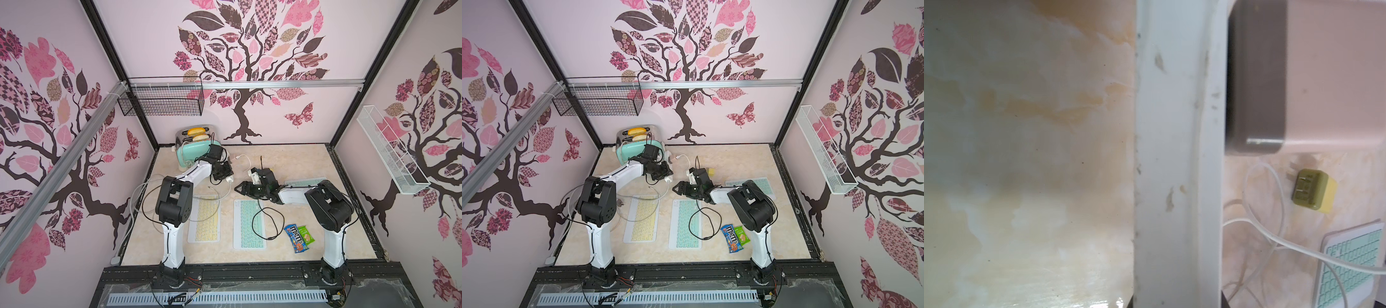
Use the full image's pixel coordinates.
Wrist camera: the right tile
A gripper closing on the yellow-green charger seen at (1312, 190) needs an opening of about 1.9 inches.
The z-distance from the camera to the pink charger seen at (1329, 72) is 2.4 inches.
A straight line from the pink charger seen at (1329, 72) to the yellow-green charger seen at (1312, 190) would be 8.4 inches long.
